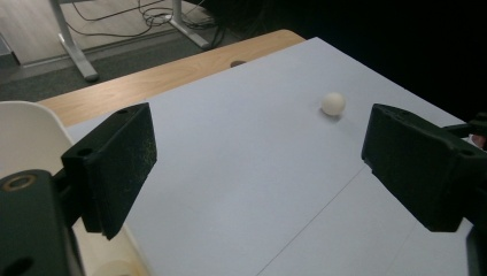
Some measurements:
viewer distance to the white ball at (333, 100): 16 in
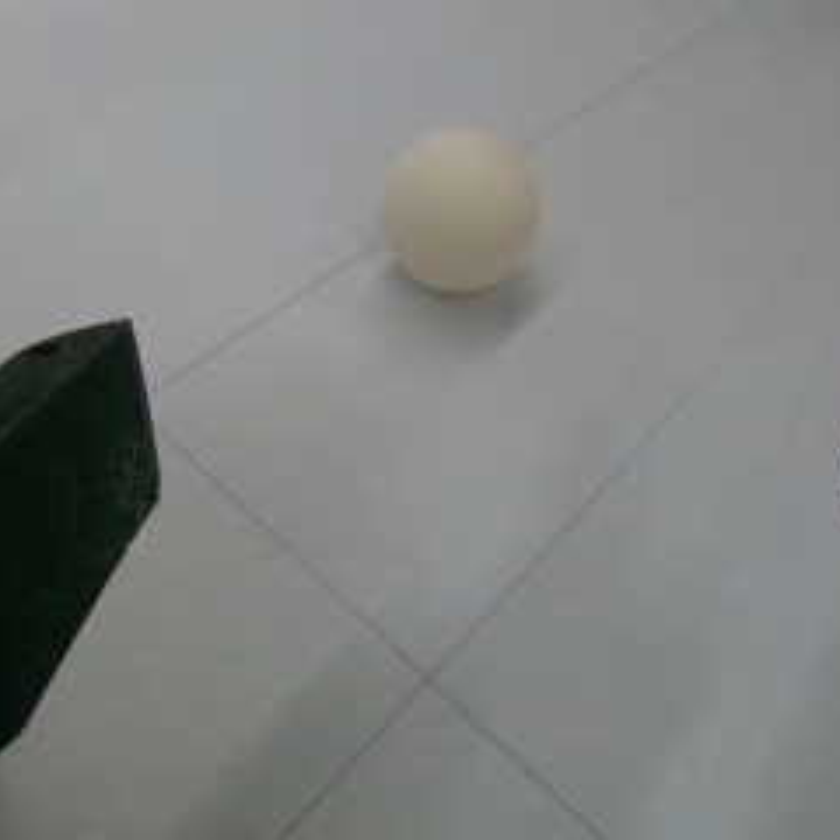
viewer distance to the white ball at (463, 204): 7 in
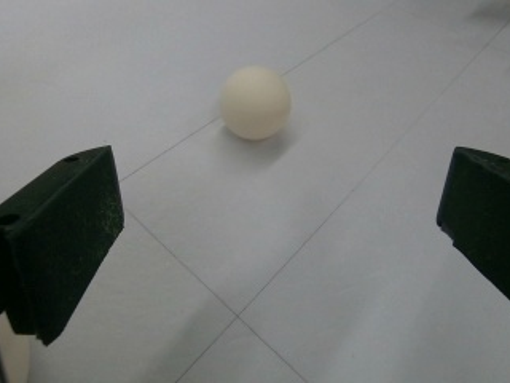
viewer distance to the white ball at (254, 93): 7 in
